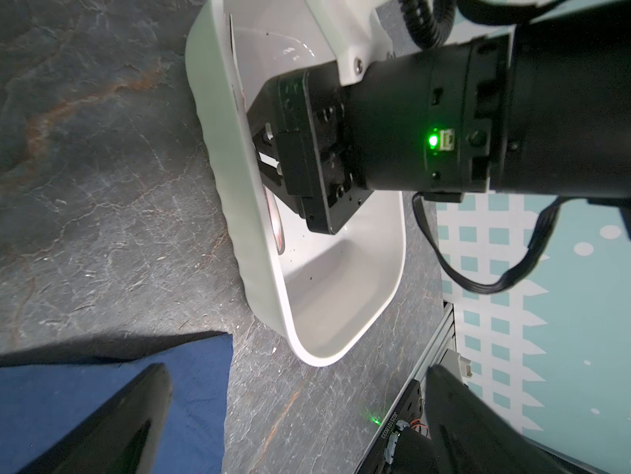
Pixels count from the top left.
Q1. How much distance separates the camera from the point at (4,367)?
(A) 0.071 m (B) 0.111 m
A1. (B) 0.111 m

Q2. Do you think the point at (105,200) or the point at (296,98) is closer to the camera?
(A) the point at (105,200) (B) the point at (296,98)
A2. (B) the point at (296,98)

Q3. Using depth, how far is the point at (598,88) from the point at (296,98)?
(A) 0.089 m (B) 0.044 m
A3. (A) 0.089 m

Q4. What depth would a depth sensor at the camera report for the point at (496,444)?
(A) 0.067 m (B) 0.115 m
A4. (A) 0.067 m

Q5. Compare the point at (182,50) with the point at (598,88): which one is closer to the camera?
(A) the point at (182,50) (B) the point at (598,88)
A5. (B) the point at (598,88)

